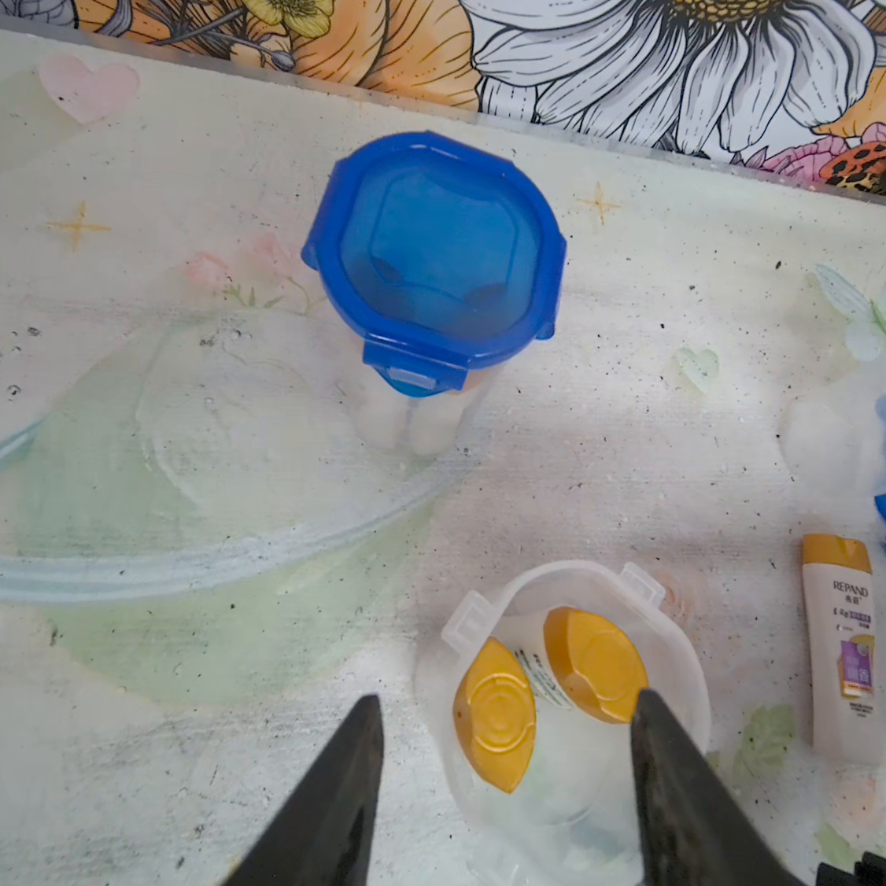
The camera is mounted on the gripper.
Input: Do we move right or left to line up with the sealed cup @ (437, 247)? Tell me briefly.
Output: From what I can see, left.
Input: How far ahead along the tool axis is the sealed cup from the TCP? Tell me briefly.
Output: Around 12.4 centimeters to go.
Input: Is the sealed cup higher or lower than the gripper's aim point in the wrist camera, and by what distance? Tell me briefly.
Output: 5.8 centimeters up in the tool frame.
